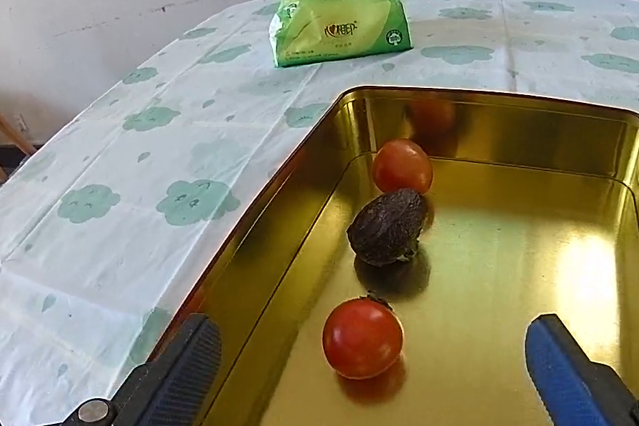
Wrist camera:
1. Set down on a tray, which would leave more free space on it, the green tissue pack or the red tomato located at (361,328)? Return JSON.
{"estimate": "the red tomato"}
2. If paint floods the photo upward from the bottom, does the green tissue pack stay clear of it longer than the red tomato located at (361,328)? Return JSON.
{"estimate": "yes"}
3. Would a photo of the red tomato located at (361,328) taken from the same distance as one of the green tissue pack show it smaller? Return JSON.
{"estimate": "yes"}
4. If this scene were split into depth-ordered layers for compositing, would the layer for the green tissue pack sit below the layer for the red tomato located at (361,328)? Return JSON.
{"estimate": "yes"}
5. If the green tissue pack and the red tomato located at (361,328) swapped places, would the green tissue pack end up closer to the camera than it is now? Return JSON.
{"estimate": "yes"}
